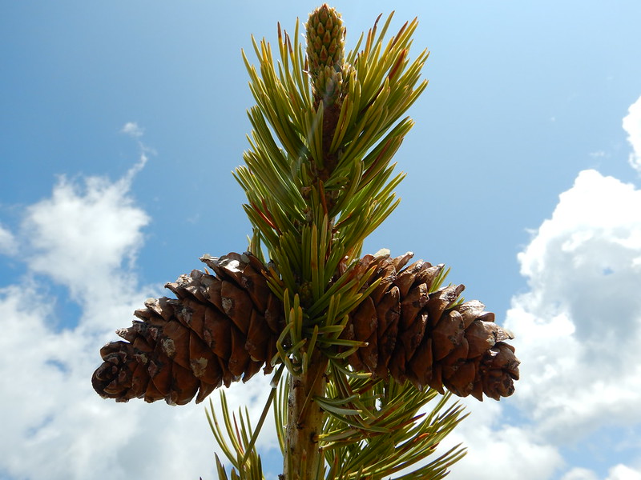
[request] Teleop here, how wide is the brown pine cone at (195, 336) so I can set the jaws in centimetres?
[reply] 5.6 centimeters.
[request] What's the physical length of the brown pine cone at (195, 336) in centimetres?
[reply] 9.5 centimeters.
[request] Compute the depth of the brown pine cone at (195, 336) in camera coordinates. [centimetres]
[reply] 33.7 centimeters.
